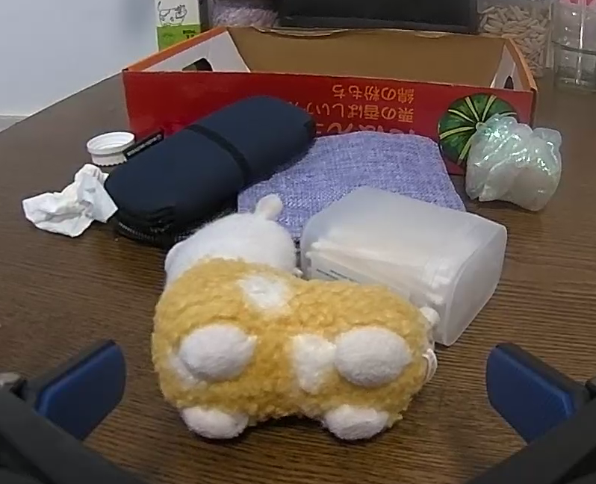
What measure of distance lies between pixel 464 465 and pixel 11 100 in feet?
4.083

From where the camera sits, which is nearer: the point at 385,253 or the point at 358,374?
the point at 358,374

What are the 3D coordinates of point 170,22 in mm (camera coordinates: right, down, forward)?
(-201, -342, 806)

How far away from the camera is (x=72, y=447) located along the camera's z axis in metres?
0.069

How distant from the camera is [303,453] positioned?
19.7 cm

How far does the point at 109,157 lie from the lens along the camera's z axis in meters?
0.439

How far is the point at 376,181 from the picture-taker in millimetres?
345

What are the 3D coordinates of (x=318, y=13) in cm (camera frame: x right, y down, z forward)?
(2.8, -31.3, 72.1)

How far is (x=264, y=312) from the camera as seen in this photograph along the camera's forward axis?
18.7 cm

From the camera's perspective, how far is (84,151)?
18.92 inches

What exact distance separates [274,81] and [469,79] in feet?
0.903

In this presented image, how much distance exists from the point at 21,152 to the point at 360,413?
1.448 ft

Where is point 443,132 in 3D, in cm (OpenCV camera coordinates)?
(10.5, -7.8, 38.7)

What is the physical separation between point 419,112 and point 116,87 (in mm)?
447

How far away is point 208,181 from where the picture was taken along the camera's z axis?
1.056 feet

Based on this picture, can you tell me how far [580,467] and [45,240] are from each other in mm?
345

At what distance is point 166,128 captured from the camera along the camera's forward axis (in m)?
0.447

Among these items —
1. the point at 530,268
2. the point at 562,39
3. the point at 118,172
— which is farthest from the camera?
the point at 562,39

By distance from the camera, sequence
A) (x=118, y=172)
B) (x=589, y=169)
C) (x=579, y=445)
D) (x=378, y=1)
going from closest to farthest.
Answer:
(x=579, y=445)
(x=118, y=172)
(x=589, y=169)
(x=378, y=1)

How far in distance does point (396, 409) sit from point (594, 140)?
40.7 centimetres

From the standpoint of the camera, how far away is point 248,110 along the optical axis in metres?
0.368

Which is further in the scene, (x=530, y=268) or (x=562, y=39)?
(x=562, y=39)

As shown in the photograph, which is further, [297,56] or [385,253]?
[297,56]
